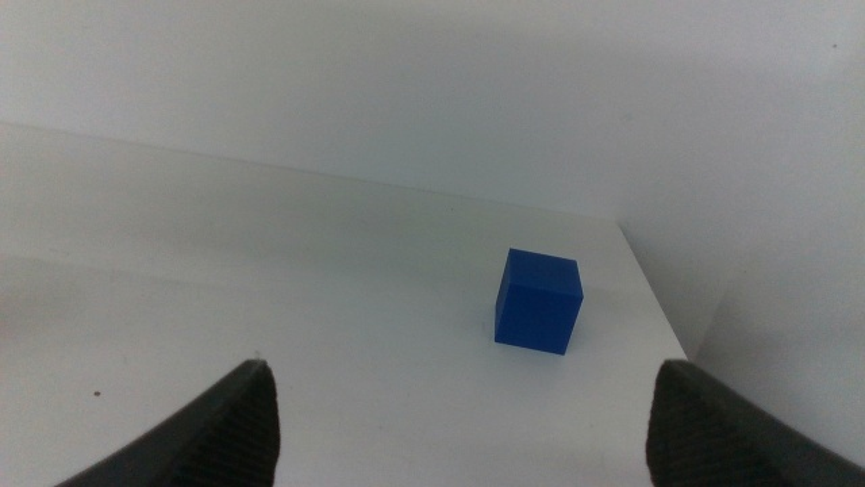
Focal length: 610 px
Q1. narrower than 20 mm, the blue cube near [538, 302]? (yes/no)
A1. No.

